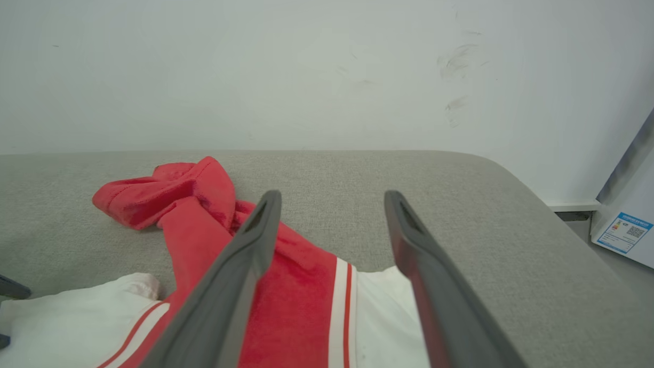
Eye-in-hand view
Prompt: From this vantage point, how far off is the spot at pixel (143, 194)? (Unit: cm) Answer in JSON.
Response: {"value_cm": 25.0}

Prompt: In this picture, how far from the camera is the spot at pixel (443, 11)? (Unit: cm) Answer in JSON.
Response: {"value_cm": 48.6}

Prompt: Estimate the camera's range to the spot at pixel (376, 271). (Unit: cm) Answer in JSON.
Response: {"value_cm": 23.6}

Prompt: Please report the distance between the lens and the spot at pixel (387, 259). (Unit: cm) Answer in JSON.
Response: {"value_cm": 24.6}

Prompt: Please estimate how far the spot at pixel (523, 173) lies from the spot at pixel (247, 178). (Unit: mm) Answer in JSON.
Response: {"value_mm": 726}

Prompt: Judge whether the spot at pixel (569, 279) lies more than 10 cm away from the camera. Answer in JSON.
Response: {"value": true}

